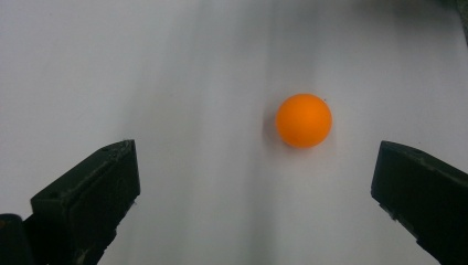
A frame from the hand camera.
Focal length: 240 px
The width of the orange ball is 1.5 inches.
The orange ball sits 6.5 inches from the camera.
